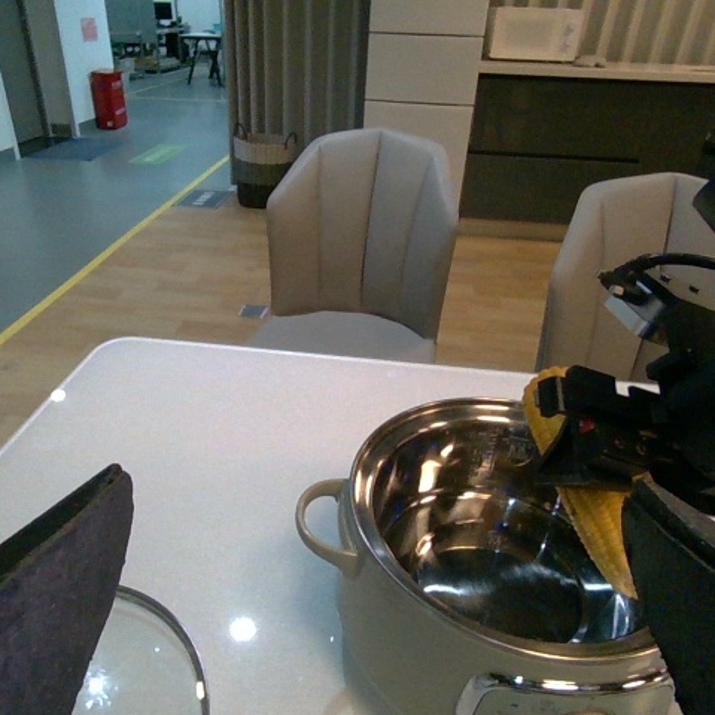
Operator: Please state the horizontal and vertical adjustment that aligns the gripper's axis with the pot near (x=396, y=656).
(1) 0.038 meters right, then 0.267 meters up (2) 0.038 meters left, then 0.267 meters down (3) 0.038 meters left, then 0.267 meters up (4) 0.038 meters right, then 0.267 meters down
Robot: 4
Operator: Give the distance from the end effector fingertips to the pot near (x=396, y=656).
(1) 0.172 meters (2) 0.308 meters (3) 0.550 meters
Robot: 2
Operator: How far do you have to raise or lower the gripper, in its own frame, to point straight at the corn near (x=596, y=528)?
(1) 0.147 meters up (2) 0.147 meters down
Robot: 2
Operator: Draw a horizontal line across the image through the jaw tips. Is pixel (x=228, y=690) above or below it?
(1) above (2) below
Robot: 2
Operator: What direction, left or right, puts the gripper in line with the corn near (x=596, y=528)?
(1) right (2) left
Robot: 1
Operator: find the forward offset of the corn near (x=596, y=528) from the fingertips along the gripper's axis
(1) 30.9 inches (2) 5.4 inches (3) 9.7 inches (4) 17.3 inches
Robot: 2
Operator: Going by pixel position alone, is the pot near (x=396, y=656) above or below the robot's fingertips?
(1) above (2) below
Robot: 2
